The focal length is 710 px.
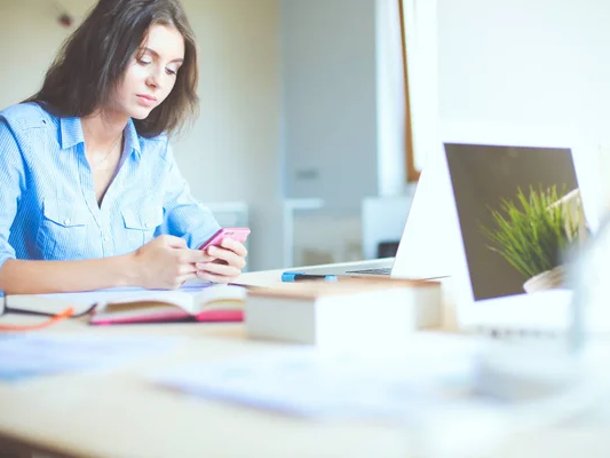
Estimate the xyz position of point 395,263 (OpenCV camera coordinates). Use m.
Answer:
(0.13, 0.05, 1.01)

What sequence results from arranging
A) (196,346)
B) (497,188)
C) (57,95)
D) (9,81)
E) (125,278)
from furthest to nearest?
(9,81) → (57,95) → (125,278) → (497,188) → (196,346)

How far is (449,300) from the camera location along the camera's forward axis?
0.84m

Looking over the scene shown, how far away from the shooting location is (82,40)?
5.15 ft

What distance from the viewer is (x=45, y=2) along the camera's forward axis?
3.34m

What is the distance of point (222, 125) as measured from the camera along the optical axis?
4.06m

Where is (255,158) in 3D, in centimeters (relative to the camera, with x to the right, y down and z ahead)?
(-29, -42, 422)

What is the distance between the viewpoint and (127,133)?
1.68m

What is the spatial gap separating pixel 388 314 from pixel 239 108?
139 inches

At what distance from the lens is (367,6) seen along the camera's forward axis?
3.68 metres

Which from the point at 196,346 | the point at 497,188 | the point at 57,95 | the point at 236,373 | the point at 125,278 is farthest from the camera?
the point at 57,95

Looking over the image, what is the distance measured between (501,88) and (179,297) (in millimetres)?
2021

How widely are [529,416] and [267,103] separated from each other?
392 cm

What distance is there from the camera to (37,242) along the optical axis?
1.54 meters

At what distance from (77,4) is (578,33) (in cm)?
231

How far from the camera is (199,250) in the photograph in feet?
3.96

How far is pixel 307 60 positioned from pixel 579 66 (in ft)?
6.55

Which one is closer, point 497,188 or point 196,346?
point 196,346

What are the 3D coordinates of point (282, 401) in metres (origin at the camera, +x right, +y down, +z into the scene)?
(-0.01, 0.11, 0.46)

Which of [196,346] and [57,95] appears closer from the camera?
[196,346]

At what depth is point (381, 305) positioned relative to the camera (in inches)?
28.9

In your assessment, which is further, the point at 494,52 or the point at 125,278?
the point at 494,52

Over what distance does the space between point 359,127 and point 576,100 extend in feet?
5.11
